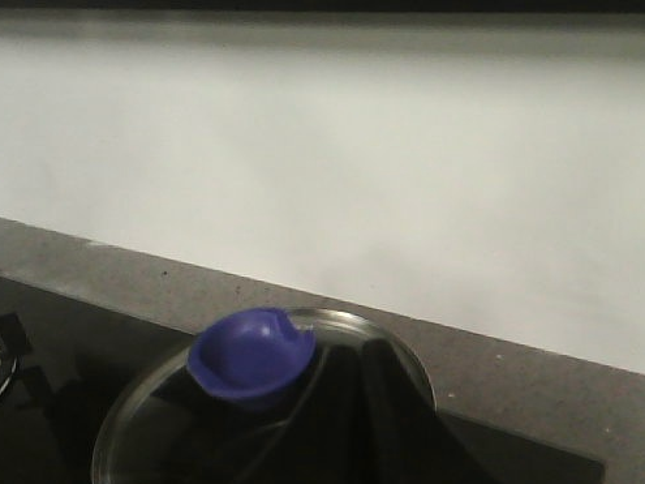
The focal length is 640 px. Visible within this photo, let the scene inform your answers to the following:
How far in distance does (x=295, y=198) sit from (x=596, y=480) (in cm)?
34.7

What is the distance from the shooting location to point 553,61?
17.04 inches

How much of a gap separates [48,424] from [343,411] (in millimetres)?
563

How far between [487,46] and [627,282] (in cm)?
21.4

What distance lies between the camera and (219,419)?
34.3 cm

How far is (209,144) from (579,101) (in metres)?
0.352

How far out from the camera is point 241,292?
708 mm

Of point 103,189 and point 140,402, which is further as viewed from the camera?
point 103,189

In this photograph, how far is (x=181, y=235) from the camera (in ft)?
2.405

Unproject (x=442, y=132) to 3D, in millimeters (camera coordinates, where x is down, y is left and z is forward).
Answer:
(-88, -96, 503)

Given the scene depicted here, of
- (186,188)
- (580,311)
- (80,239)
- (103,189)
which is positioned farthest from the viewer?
(80,239)

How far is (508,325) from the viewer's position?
1.868 ft

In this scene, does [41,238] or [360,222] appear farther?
[41,238]

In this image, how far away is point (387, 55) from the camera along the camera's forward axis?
1.616 ft

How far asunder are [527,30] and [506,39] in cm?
1.6

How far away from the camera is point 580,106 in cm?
43.9

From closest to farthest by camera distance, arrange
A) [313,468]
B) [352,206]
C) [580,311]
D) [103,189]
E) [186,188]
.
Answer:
[313,468], [580,311], [352,206], [186,188], [103,189]

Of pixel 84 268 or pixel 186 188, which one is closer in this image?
pixel 186 188

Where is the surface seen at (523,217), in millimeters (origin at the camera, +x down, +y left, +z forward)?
(-20, -162, 505)

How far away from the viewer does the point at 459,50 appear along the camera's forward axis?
1.516 ft

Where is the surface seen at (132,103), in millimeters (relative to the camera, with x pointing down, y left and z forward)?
(-140, 192, 658)

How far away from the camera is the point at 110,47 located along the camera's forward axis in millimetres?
631

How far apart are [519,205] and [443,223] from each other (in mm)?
71
